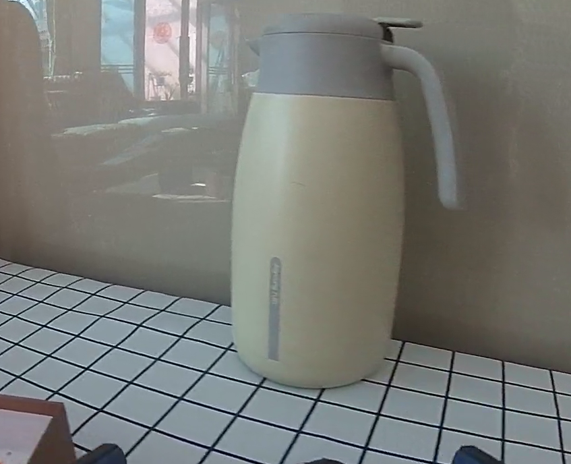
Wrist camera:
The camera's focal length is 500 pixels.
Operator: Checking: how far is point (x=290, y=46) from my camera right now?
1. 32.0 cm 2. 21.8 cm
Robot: 1
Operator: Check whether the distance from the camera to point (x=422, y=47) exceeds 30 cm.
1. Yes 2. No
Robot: 1
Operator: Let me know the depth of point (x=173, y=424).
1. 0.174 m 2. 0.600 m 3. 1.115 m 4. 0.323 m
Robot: 4
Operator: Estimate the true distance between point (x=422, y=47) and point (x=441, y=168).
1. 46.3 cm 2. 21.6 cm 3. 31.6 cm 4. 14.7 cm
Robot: 4
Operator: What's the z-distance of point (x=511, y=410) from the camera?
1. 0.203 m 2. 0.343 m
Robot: 2
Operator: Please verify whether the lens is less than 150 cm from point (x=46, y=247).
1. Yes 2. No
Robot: 1
